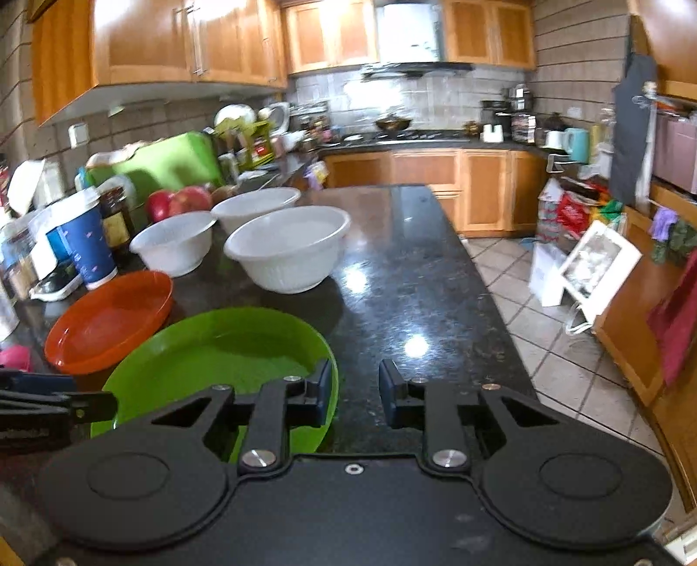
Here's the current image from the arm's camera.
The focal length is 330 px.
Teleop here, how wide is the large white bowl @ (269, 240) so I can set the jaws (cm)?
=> The true width of the large white bowl @ (269, 240) is 10.7 cm.
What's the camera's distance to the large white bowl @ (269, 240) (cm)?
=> From the lens, the large white bowl @ (269, 240) is about 37.6 cm away.
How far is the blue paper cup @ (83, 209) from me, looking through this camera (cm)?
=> The z-distance from the camera to the blue paper cup @ (83, 209) is 35.8 cm.
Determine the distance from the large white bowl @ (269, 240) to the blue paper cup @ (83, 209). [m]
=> The real-world distance between the large white bowl @ (269, 240) and the blue paper cup @ (83, 209) is approximately 0.324 m.
